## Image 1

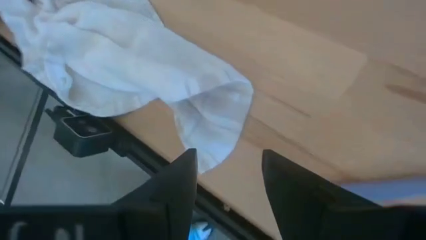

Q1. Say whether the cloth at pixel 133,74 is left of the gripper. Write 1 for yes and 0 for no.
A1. 1

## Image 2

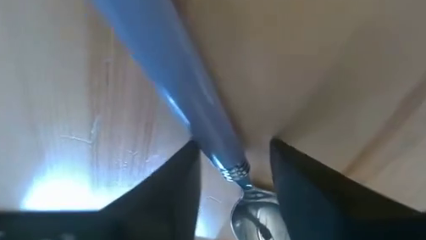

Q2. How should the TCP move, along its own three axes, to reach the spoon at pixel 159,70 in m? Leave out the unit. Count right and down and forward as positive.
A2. [-0.024, -0.040, -0.022]

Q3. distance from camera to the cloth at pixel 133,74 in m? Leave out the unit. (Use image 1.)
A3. 0.207

